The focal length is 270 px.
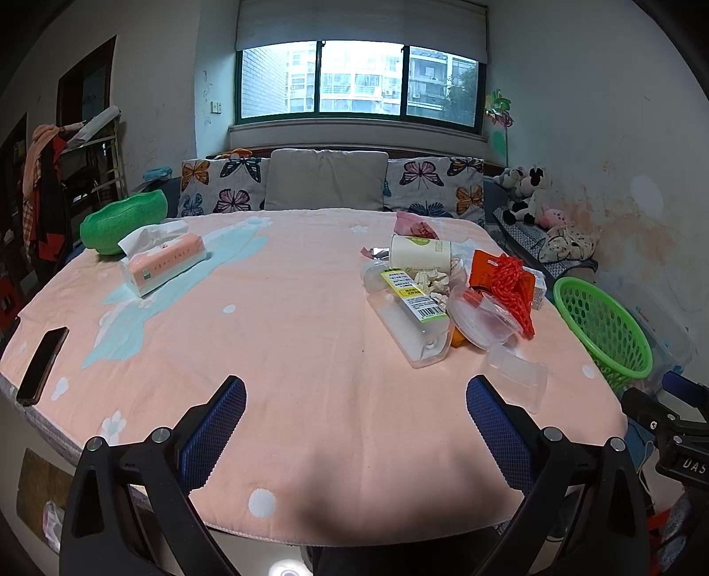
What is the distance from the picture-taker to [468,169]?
3.966 feet

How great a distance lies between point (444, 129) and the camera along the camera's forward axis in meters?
1.742

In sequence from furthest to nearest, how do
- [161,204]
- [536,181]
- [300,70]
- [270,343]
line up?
1. [300,70]
2. [536,181]
3. [161,204]
4. [270,343]

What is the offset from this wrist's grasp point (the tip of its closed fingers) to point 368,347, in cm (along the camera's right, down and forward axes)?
(1.7, 1.6, 16.7)

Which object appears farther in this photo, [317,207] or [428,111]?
[428,111]

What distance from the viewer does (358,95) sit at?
67.03 inches

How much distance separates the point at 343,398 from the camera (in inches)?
9.47

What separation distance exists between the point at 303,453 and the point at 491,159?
2.242 meters

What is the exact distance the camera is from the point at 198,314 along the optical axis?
1.086 feet

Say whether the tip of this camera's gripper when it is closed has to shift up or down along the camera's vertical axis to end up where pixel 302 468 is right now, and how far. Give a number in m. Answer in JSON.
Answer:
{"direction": "down", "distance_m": 0.095}

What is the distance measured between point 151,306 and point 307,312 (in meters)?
0.256

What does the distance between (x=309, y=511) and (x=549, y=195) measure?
162.3 centimetres

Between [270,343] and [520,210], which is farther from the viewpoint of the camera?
[520,210]

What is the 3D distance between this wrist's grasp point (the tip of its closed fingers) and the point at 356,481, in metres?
0.111

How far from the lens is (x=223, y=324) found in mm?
317

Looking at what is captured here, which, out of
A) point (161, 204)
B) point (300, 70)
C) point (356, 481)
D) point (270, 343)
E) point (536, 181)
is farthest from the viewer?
point (300, 70)

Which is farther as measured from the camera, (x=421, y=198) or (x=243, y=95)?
(x=243, y=95)

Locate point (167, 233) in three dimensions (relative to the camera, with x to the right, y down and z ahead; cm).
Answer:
(-34.3, -12.6, 40.9)

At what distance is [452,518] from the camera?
0.145m

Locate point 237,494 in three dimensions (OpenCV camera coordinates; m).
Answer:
(-0.088, 0.147, 0.156)

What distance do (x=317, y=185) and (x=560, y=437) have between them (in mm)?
1310

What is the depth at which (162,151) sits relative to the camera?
1.223m

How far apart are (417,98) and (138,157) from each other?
2.109 m

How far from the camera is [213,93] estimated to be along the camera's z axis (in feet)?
4.147

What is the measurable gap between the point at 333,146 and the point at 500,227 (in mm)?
1267

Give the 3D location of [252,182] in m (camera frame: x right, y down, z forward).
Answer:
(-0.495, -0.585, 1.191)

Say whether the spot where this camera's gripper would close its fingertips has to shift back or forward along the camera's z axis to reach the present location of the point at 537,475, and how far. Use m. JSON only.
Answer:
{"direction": "back", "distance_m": 0.079}
